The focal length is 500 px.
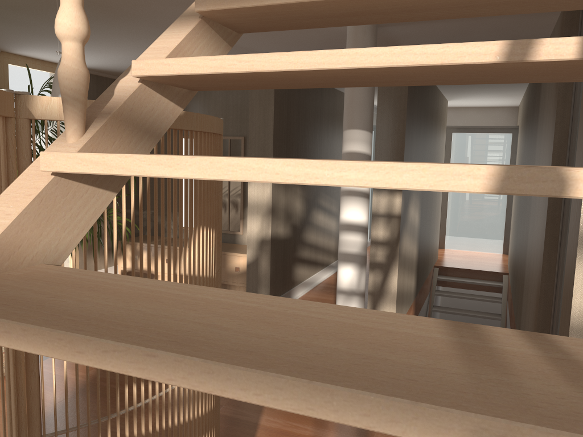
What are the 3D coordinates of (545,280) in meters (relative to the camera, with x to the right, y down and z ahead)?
(1.46, 0.36, 2.90)

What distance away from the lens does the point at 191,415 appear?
1.53 m

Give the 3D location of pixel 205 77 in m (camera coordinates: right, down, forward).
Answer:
(-0.15, -0.25, 0.91)

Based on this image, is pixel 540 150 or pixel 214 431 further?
pixel 540 150

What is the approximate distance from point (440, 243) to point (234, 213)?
4.25m

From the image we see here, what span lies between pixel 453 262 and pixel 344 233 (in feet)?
15.4

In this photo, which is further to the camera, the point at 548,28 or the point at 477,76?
the point at 548,28

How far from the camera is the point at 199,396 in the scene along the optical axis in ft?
5.17

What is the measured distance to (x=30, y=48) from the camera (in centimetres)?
445

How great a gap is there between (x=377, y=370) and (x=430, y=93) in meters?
5.55

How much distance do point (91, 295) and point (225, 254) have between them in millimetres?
4961

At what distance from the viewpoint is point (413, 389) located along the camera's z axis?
39cm

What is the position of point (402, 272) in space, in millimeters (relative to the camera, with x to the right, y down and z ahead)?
(1015, 490, 4602)

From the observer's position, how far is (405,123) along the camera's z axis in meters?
4.19

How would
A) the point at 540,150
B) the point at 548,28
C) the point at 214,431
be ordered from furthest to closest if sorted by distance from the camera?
1. the point at 540,150
2. the point at 548,28
3. the point at 214,431

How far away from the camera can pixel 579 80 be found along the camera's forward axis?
2.72 ft

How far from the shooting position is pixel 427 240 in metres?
6.28

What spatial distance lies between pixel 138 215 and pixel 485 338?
6.45m

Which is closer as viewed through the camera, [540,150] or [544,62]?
[544,62]

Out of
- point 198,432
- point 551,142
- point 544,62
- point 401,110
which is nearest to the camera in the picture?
point 544,62

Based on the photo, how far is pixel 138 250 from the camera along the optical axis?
5.97 m

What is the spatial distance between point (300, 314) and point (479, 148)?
27.9ft

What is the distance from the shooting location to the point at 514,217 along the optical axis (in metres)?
6.47
